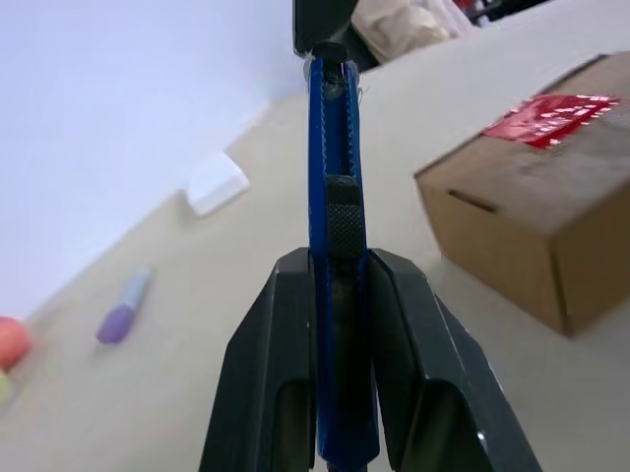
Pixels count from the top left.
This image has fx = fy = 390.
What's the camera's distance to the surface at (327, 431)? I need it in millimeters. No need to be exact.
The depth is 79 mm.
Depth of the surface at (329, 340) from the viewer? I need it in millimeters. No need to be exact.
It's about 81 mm away.
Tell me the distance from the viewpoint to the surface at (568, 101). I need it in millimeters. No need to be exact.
About 203 mm.
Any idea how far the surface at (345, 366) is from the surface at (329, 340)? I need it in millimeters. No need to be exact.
Close to 6 mm.
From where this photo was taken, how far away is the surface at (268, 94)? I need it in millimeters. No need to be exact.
It's about 853 mm away.
